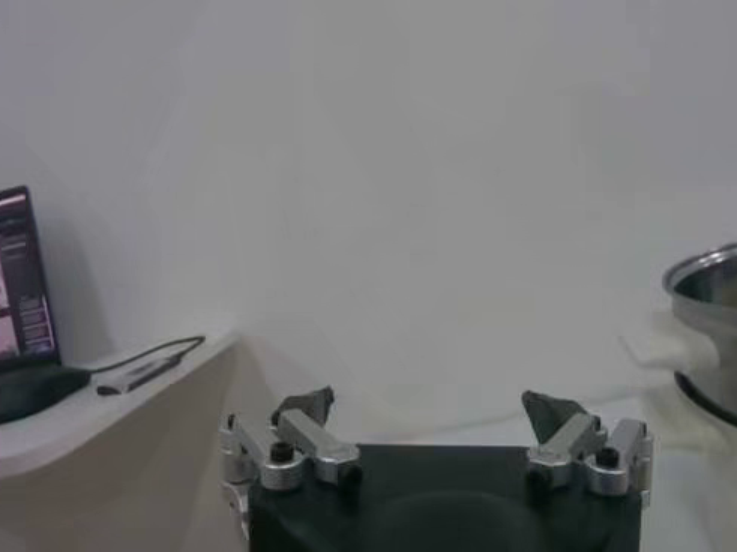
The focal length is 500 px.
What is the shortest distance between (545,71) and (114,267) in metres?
0.660

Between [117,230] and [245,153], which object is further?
[117,230]

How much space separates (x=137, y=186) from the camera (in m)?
0.731

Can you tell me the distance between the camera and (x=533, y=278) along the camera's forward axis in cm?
63.8

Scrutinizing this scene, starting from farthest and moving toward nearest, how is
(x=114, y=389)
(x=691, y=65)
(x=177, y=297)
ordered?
(x=177, y=297) > (x=691, y=65) > (x=114, y=389)

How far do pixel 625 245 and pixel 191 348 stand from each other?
558 mm

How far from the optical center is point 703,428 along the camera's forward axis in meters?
0.301

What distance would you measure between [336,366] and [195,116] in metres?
0.398

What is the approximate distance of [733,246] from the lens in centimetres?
39.3

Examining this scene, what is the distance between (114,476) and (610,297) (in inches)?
31.75

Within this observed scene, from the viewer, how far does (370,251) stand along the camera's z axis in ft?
2.222

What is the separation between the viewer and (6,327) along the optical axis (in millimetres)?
721

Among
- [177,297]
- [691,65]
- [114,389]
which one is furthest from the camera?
[177,297]

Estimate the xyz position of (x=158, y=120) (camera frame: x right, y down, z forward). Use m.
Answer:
(-0.289, -0.215, 0.711)

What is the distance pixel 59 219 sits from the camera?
76.3 centimetres

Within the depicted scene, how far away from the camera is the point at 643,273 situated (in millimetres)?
608

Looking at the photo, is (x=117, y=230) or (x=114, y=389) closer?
(x=114, y=389)

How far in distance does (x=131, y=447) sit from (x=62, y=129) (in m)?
0.488

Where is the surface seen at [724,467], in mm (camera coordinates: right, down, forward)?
(232, 125, 300)

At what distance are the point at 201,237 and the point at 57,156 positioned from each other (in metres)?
0.243

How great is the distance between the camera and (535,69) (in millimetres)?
603

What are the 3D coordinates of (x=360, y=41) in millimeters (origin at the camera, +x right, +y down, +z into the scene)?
(-8, -304, 642)

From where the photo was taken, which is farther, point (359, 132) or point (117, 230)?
point (117, 230)
